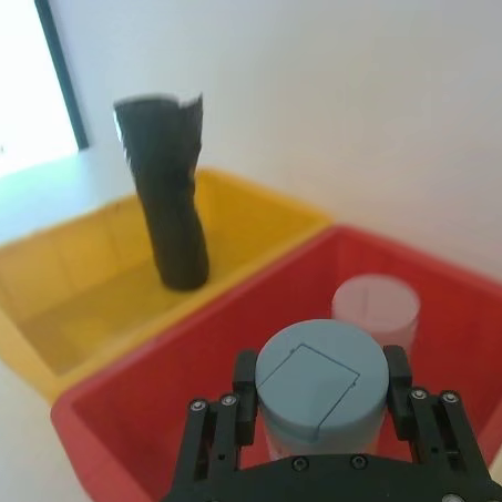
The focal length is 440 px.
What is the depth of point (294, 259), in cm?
31.7
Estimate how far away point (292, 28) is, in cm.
38.1
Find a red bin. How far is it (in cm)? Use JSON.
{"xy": [145, 382], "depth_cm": 24.8}
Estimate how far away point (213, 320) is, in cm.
27.3
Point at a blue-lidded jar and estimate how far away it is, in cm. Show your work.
Position in the image: (318, 385)
Opposite edges: (257, 390), (388, 383)
Size in the image = sqrt((388 - 257)^2 + (390 - 383)^2) = 131 px
True size: about 4.5 cm
Depth = focal length * true size / size in the image = 440 * 4.5 / 131 = 15.1 cm
